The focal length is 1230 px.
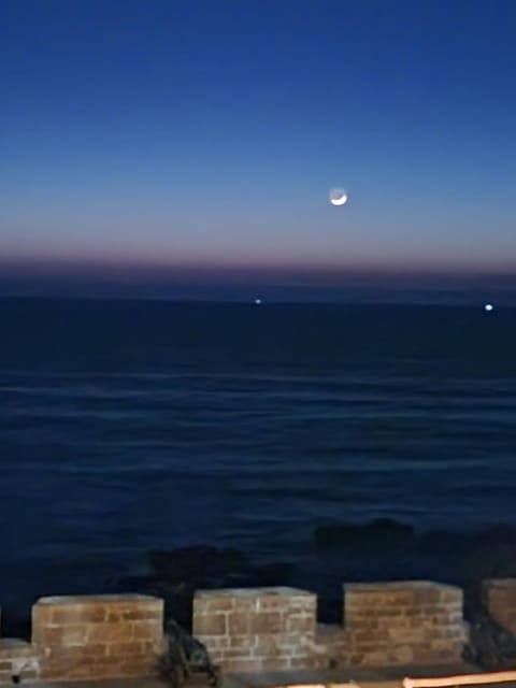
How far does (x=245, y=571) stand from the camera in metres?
25.3

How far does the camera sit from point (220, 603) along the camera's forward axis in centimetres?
866

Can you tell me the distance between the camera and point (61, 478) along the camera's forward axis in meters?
40.5

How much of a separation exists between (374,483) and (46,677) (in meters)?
33.6

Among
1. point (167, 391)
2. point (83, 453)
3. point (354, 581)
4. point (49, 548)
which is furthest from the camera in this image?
point (167, 391)

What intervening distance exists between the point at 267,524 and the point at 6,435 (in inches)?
771

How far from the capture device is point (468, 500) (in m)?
37.3

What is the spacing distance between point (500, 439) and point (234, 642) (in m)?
42.9

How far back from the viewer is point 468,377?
78.3 meters

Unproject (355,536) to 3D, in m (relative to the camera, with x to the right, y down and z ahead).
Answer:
(2.43, 4.82, 30.62)

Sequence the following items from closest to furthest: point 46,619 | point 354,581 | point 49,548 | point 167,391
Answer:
point 46,619, point 354,581, point 49,548, point 167,391

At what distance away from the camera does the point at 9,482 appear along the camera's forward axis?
133ft

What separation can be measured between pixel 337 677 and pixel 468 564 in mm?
17904

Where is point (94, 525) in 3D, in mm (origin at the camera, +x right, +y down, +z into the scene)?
(-4206, 4647, 31484)

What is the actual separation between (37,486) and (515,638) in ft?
102

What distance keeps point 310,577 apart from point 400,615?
50.9 feet

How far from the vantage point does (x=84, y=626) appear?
8.50 meters

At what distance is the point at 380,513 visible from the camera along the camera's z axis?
3484cm

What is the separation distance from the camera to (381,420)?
191 ft

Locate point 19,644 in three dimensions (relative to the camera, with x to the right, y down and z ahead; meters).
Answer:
(-1.65, 2.08, 8.49)

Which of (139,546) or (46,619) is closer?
(46,619)

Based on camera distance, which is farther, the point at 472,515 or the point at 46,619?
the point at 472,515

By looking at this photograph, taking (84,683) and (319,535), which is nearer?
(84,683)
